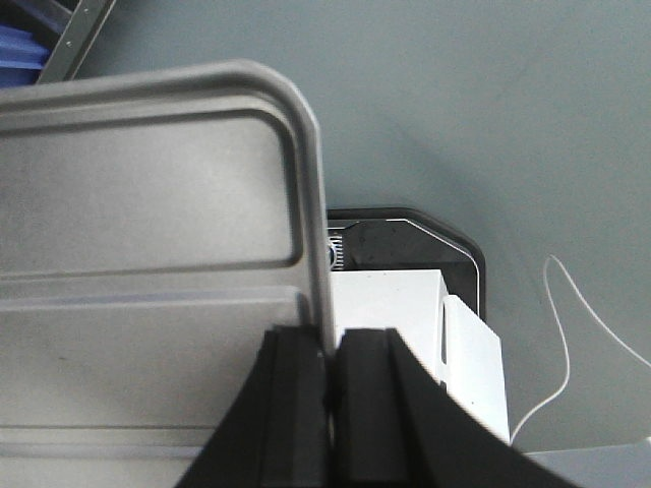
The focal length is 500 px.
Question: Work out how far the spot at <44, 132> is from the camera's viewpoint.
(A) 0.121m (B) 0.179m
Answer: A

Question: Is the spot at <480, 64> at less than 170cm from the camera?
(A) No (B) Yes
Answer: B

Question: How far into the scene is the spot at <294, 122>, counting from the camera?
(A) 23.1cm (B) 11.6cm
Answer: B

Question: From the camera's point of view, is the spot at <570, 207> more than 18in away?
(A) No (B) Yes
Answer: B

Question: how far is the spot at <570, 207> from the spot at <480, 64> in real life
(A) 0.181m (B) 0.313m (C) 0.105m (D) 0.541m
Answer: B

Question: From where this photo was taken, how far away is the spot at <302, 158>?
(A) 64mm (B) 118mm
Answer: B

